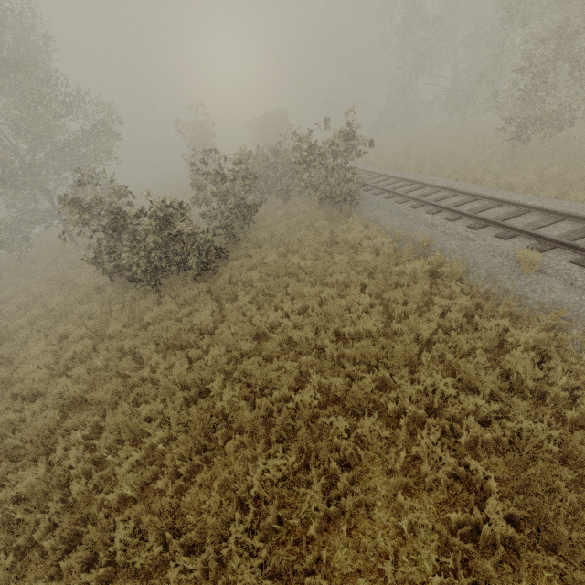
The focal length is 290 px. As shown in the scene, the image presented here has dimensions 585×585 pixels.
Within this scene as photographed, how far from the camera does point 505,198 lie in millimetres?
10102

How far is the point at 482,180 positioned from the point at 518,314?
1024 cm

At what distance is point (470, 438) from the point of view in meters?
4.52

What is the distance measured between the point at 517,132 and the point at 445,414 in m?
15.8

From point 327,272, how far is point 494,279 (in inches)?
179

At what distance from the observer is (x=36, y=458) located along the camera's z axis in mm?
6094

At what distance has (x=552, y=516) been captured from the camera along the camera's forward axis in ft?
12.1

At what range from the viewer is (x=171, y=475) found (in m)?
5.10

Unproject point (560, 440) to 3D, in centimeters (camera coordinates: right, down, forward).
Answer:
(386, 213, 421)

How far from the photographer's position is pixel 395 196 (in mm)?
13594

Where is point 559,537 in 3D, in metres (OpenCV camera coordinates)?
(3.00, 2.75, 3.28)

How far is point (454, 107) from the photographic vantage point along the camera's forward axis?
26266 mm

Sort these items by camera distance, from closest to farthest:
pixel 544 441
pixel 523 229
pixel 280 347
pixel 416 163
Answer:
pixel 544 441
pixel 280 347
pixel 523 229
pixel 416 163

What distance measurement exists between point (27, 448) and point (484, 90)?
34465 millimetres

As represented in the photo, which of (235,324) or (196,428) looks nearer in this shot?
(196,428)

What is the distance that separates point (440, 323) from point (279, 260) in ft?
19.4

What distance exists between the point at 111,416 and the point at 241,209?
9.00 metres

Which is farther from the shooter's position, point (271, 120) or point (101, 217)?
point (271, 120)

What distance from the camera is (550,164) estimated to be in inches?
559

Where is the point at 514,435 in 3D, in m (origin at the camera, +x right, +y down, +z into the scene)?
(3.35, 2.16, 4.41)

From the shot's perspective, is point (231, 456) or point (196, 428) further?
point (196, 428)

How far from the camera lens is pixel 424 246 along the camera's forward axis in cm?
931

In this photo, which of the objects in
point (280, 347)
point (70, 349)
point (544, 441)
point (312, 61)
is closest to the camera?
point (544, 441)
